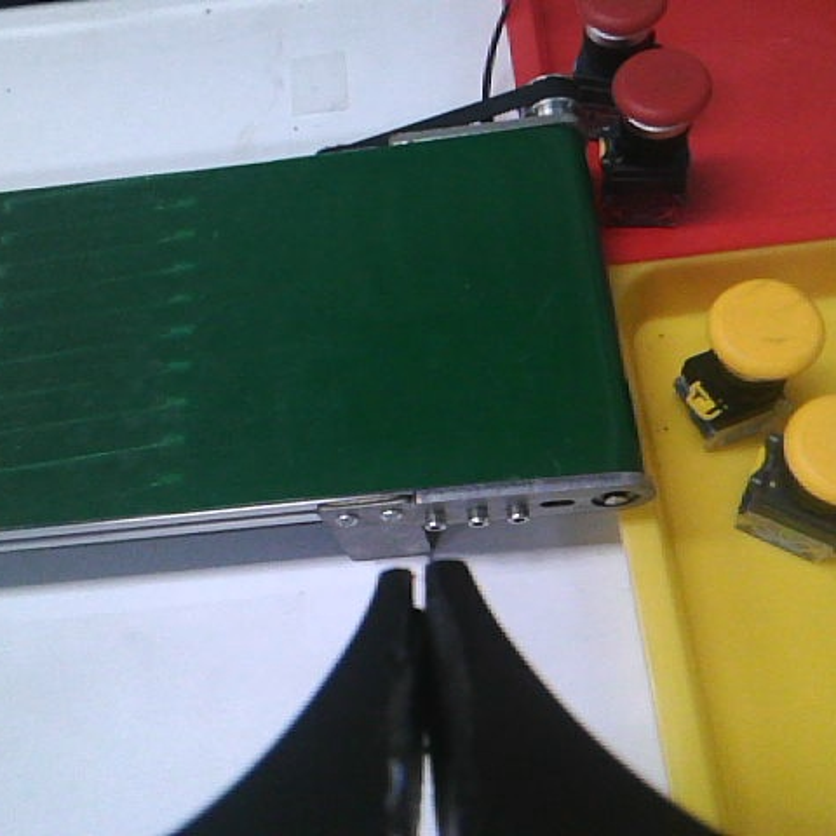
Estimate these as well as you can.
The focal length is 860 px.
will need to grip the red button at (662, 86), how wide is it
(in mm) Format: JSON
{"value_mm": 37}
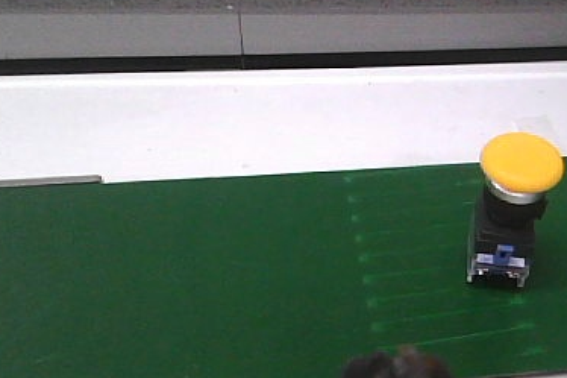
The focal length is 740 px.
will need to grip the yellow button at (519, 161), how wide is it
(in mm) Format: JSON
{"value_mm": 37}
